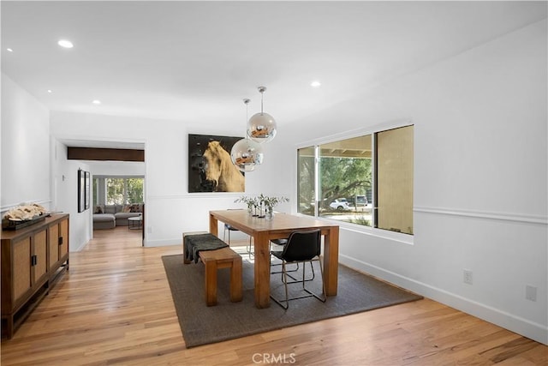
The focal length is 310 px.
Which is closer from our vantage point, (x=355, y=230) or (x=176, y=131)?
(x=355, y=230)

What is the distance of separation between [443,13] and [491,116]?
3.45ft

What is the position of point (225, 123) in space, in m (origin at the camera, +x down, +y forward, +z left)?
(-1.20, 6.29, 0.97)

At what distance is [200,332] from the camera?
2.51 metres

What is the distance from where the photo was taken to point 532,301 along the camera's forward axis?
245cm

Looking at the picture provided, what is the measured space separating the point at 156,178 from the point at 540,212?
5.52 meters

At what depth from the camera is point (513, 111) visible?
8.40ft

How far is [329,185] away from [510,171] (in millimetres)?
2963

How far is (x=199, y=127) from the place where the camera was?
6199mm

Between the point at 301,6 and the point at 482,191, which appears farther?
the point at 482,191

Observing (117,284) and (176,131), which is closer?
(117,284)

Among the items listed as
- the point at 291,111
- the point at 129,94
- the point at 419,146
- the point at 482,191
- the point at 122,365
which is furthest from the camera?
the point at 291,111

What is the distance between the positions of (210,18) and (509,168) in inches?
104

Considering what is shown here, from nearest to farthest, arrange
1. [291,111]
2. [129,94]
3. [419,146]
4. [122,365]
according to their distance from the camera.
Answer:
[122,365]
[419,146]
[129,94]
[291,111]

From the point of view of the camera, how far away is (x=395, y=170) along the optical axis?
3.92 meters

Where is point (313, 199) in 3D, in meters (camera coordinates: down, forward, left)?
(0.30, 5.77, -0.73)

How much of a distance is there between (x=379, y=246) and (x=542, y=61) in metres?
2.42

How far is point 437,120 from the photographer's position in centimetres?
319

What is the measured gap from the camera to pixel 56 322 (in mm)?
2711

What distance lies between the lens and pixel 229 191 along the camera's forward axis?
6.45 metres

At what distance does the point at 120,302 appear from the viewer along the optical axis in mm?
3191

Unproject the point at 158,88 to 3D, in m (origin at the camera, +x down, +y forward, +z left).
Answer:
(-1.19, 3.97, 1.46)

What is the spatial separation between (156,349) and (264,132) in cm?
218
